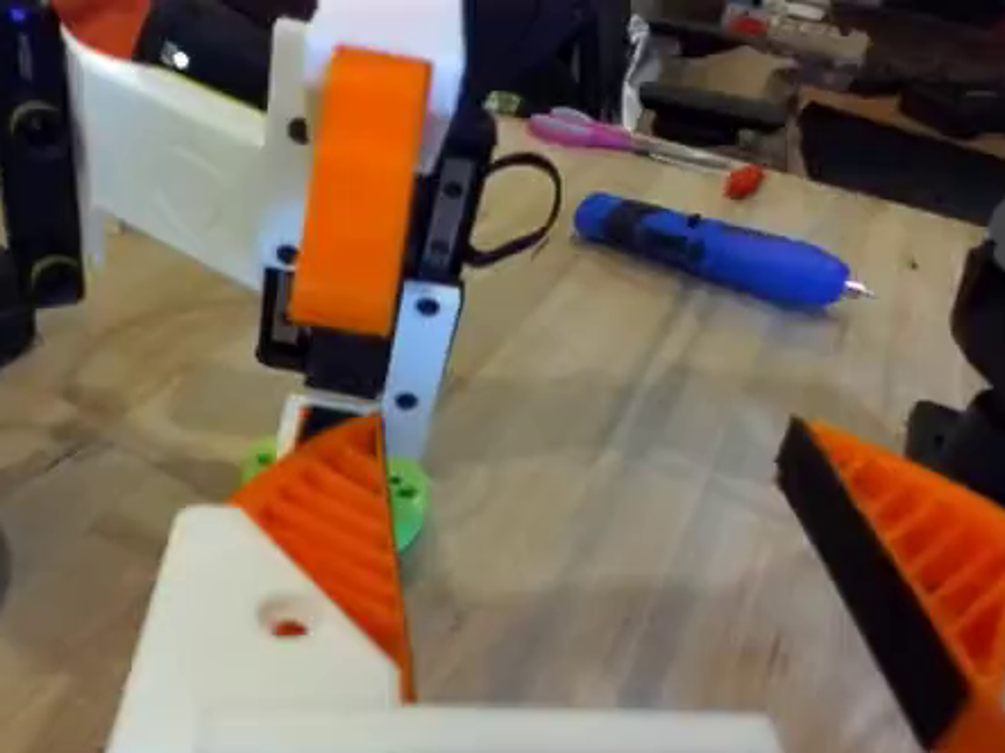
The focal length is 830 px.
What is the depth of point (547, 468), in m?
0.444
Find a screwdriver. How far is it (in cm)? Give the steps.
Pixel: (711, 246)
Edges: (574, 212), (862, 294)
Span in the image = sqrt((862 - 574)^2 + (294 - 212)^2) = 299 px
Physical span ≈ 22.6 cm
Depth = focal length * physical span / span in the image = 830 * 22.6 / 299 = 62.7 cm
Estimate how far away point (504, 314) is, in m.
0.569
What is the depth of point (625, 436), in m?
0.473
